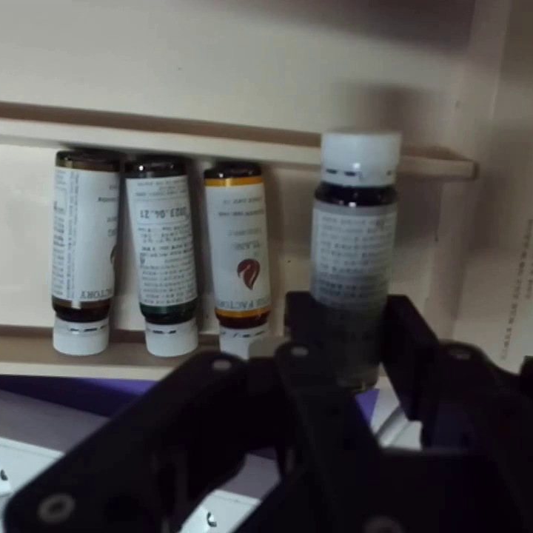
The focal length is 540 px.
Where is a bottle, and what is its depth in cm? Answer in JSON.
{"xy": [231, 178], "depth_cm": 20.7}
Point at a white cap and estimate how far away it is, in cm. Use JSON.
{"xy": [80, 337], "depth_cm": 21.3}
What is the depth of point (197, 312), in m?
0.235
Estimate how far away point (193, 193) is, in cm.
21.9
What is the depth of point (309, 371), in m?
0.119
